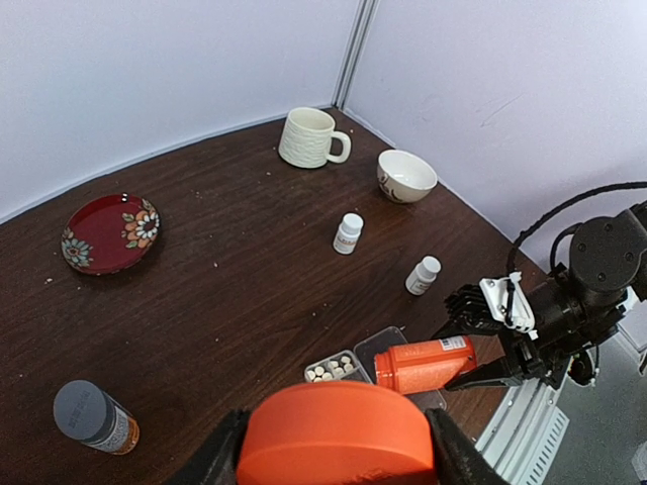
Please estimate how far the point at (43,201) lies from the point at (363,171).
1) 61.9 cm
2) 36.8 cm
1
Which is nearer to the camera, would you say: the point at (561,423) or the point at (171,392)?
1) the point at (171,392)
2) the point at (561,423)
1
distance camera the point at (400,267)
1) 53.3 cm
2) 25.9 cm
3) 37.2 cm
1
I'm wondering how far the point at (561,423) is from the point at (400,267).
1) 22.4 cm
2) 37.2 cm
2
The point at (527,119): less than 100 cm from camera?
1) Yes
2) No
1
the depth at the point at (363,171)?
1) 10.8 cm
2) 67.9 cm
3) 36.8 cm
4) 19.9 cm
2
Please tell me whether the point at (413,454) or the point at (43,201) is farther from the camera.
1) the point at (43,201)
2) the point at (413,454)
1
